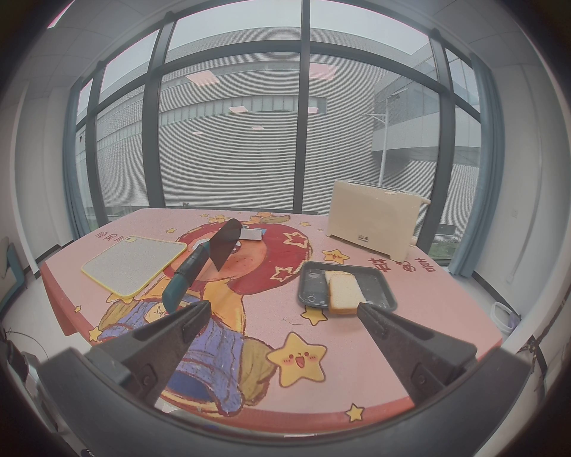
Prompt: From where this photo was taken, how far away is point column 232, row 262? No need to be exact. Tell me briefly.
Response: 31 cm, roughly.

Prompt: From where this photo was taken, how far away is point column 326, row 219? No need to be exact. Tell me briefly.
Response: 59 cm, roughly.

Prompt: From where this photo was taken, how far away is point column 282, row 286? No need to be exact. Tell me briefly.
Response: 26 cm, roughly.

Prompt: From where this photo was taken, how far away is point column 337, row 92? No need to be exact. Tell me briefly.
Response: 97 cm, roughly.

